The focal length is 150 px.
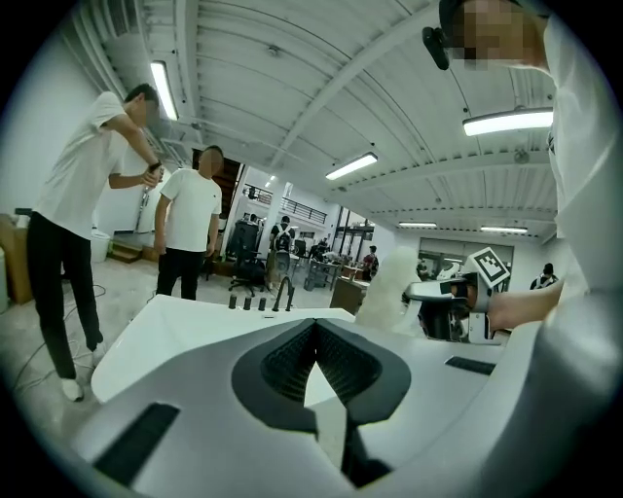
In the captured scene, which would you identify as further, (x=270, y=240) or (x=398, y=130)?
(x=270, y=240)

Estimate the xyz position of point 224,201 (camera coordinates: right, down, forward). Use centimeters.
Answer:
(-279.8, -150.9, 403.1)

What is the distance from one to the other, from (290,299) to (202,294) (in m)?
1.741

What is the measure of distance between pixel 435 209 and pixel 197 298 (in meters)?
5.496

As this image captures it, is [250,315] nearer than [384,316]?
No

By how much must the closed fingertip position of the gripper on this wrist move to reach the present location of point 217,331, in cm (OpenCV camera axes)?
(-50.1, 35.8, 50.4)

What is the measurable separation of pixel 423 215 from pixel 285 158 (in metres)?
4.254

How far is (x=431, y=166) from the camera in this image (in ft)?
5.979

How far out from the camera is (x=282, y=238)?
117.94 inches

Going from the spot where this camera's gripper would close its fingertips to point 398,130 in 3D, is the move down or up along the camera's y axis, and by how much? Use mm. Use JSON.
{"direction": "up", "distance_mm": 1658}

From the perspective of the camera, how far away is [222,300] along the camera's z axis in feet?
6.334

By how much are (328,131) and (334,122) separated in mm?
242

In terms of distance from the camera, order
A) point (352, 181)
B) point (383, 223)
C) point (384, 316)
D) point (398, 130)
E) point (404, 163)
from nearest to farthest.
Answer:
point (384, 316), point (398, 130), point (404, 163), point (352, 181), point (383, 223)

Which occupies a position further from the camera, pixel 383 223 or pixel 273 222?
pixel 383 223

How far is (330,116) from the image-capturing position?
5.222 ft

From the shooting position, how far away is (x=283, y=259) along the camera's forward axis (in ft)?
9.776

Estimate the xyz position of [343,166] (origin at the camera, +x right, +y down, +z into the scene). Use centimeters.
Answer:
(48.8, -144.6, 232.0)

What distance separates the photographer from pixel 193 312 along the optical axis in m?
0.661

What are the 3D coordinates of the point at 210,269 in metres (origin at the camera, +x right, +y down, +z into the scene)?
(-2.227, 0.419, 2.766)

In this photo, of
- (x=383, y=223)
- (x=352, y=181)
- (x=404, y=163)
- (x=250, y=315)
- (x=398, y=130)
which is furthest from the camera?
(x=383, y=223)

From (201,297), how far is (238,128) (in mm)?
2945

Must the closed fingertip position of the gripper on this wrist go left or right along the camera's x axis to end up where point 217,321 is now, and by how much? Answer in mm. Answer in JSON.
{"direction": "left", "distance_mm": 548}

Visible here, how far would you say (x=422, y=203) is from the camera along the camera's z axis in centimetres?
326.4

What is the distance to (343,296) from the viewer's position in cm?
187.2

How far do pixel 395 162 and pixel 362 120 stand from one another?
3.453 ft

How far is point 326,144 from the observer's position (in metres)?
2.232

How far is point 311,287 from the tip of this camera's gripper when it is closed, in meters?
3.631
